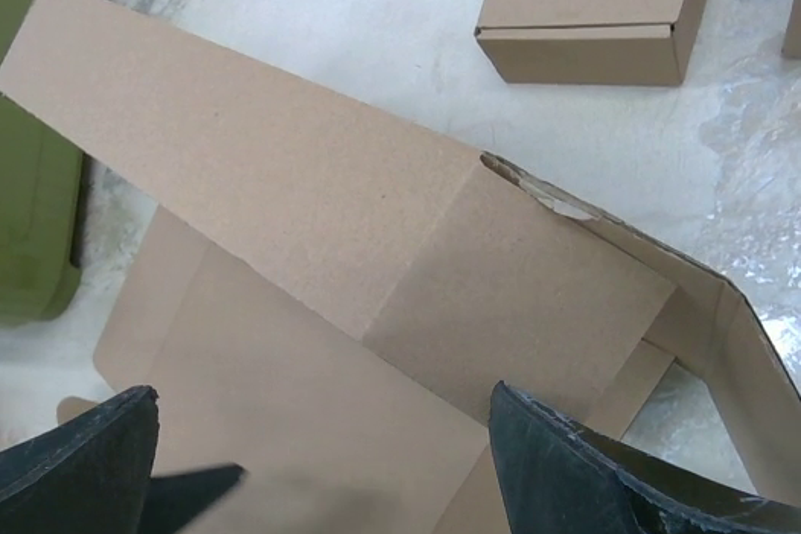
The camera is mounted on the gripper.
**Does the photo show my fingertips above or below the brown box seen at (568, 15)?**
below

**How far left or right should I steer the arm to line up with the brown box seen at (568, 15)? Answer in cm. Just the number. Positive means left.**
-11.3

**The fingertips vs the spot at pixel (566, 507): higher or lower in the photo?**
higher

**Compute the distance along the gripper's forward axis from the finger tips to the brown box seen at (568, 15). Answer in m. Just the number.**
0.204

